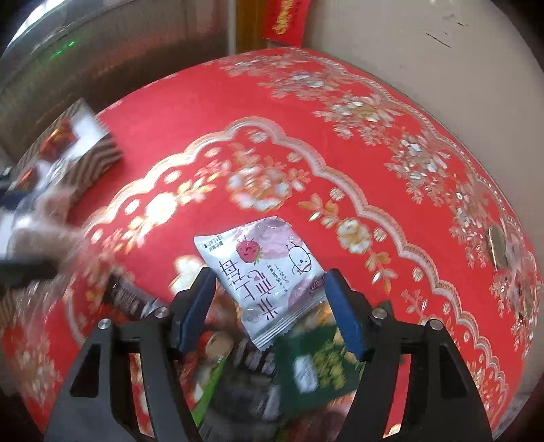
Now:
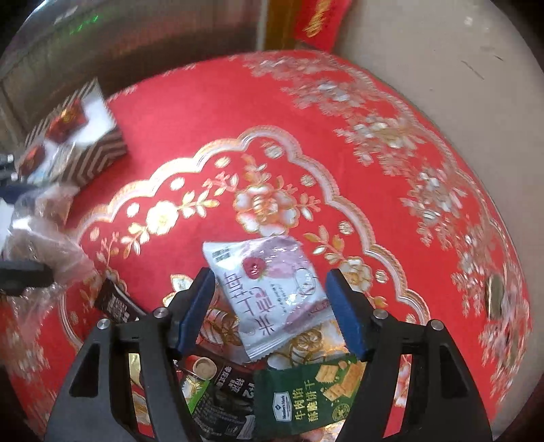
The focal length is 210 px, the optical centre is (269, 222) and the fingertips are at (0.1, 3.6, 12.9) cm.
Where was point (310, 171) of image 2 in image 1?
[296, 149]
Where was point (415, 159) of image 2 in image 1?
[394, 129]
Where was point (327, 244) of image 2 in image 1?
[322, 209]
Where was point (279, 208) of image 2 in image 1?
[272, 183]
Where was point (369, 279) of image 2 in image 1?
[368, 238]
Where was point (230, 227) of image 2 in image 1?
[226, 207]
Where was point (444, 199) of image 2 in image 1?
[429, 162]
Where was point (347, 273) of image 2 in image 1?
[346, 235]
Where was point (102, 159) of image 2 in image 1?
[98, 166]
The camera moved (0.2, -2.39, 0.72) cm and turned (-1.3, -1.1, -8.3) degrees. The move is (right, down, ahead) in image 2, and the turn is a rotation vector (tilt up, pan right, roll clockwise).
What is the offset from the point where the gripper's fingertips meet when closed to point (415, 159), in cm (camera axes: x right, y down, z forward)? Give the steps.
In image 1: (394, 129)
Lens distortion: too large to triangulate
Depth by eye ≈ 21.7 cm
Right of the camera ≈ 19.1 cm
Down from the camera ≈ -8.3 cm
Offset = (right, down, depth) − fingertips = (19.1, -8.3, 21.7) − (0.1, 3.6, 12.9) = (19.0, -11.9, 8.8) cm
Between the fingers? no
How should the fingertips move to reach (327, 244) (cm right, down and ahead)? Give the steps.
In image 1: (322, 209)
Lens distortion: small
With the camera's turn undone = (322, 209) rotated by (1.3, 1.1, 8.3) degrees = (328, 212)
Parallax in y = 212 − 244 = -32 px
Pixels from centre = 212 − 222 = -10 px
Depth = (focal length × move down − pixels from centre × move ahead) ÷ parallax = (210 × (-2.39) − (-10) × 0.72) ÷ (-32) = (-501.9 − (-7.2)) ÷ (-32) = -494.7 ÷ (-32) = 15.5 cm
Right of the camera = (x − centre x) × depth ÷ focal length = (327 − 269) × 15.5 ÷ 210 = 4.3 cm
Down from the camera = (y − centre y) × depth ÷ focal length = (244 − 222) × 15.5 ÷ 210 = 1.6 cm
Offset = (right, down, depth) − fingertips = (4.3, 1.6, 15.5) − (0.1, 3.6, 12.9) = (4.2, -2.0, 2.6) cm
Between the fingers? no
